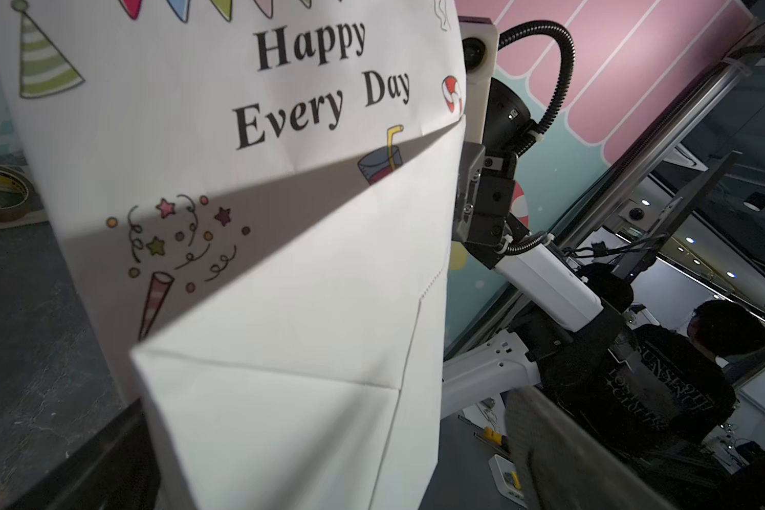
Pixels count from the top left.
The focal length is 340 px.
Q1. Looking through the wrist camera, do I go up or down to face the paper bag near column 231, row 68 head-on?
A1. up

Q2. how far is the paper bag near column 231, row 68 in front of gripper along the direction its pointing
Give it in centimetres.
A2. 7

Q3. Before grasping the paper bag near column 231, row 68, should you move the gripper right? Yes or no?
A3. No

